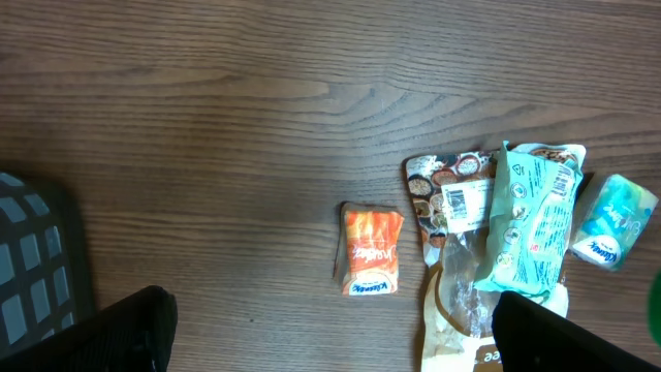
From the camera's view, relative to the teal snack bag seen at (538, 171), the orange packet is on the left.
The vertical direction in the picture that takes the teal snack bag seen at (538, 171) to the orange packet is down.
